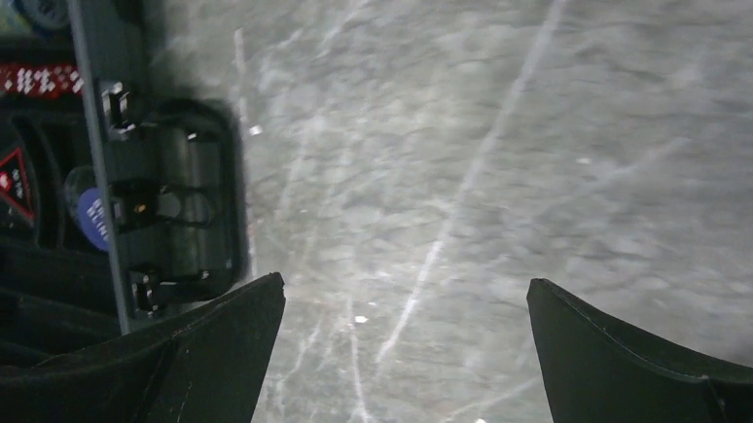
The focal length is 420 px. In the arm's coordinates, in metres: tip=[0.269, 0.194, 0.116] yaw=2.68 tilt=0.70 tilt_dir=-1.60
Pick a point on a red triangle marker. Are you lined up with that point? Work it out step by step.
Red triangle marker: at (16, 193)
Going straight down, the gripper lands at: (470, 221)
Error right in the image ≈ -0.367 m
Error up in the image ≈ 0.001 m
Image right, in the arm's axes = (cos(yaw), sin(yaw)) = (cos(2.68), sin(2.68)) = (-0.895, 0.445)
Image up, in the arm's axes = (-sin(yaw), cos(yaw)) = (-0.445, -0.895)
Move = error right · image right + error up · image up = -0.367 · (-0.895, 0.445) + 0.001 · (-0.445, -0.895) = (0.328, -0.164) m
Target = tip + move = (0.269, 0.194) + (0.328, -0.164) = (0.597, 0.030) m
Distance to move = √(0.328² + (-0.164)²) = 0.367 m
Lined up (within 0.02 m)? 0.367 ≥ 0.02, so no
